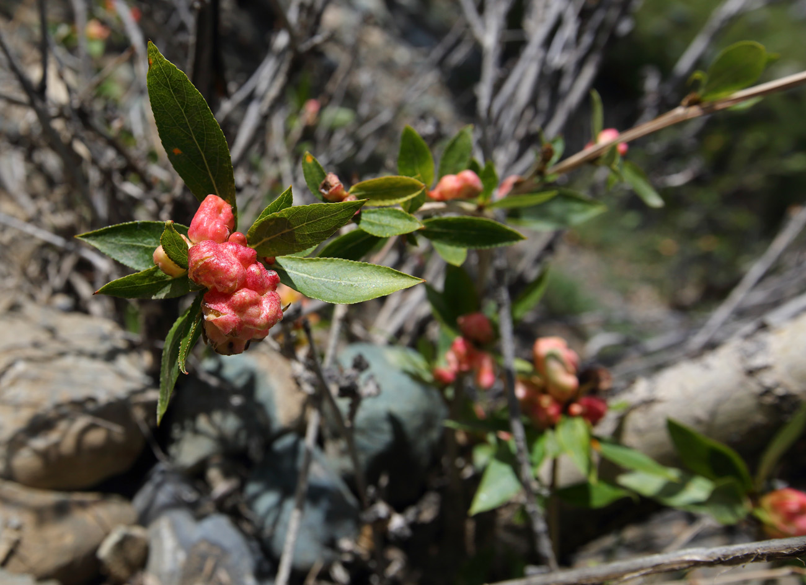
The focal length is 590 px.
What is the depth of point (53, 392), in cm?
25.6
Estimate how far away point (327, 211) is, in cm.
12.5
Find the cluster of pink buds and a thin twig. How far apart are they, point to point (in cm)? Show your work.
Cluster of pink buds: pixel (228, 279), depth ≈ 12.0 cm
Thin twig: pixel (514, 416), depth ≈ 19.7 cm
Offset in the image plane ≈ 8.5 cm
Depth offset = 19.7 - 12.0 = 7.7 cm
Straight-line distance = √(offset in the image plane² + depth offset²) = √(8.5² + 7.7²) = 11.5 cm
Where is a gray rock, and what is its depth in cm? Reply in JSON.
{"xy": [395, 421], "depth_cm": 27.4}
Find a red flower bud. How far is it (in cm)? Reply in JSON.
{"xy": [457, 187], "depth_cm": 16.8}
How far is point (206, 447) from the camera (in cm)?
27.8
